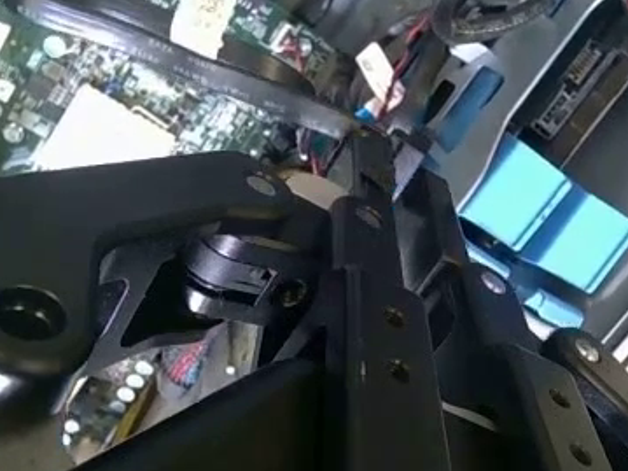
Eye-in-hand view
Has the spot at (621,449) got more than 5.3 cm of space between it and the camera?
Yes
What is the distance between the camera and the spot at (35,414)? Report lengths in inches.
2.7 in
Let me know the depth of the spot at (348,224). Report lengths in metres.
0.113 m
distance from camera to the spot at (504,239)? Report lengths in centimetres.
19.7 cm
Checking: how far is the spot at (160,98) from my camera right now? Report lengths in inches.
11.9 in
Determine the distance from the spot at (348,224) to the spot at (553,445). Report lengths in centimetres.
4.8 cm
